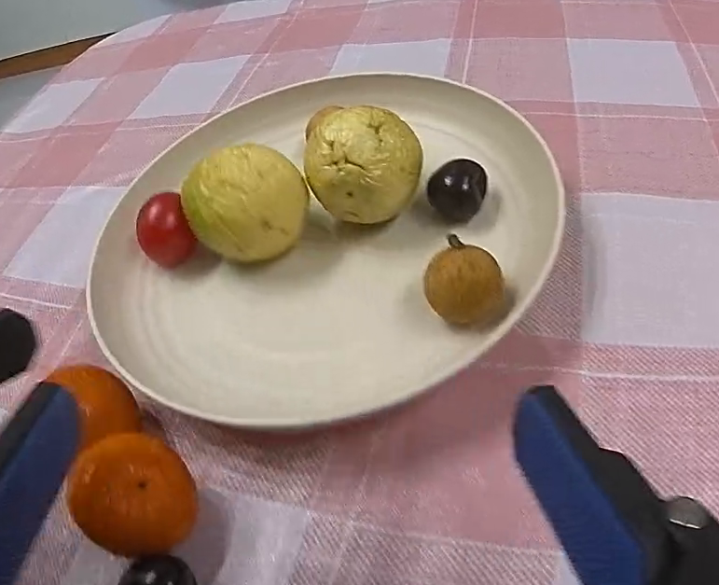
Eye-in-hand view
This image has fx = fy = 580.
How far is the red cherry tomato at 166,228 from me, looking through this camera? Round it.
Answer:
9 inches.
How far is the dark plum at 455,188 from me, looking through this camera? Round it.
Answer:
9 inches.
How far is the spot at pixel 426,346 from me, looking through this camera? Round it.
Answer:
8 inches.
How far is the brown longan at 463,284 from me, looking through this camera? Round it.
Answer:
7 inches.
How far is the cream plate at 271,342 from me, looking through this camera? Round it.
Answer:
8 inches.
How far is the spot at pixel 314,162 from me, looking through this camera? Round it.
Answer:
8 inches.
